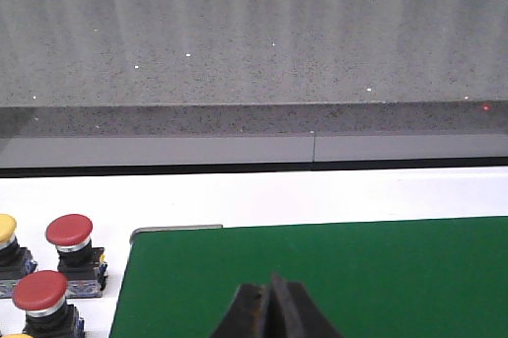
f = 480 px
what depth is the red button @ (67, 231) at
Give it in centimeters.
=> around 40.9 cm
With the gripper opened to 2.6 cm, will the red button @ (67, 231) fit between the fingers? (yes/no)
=> no
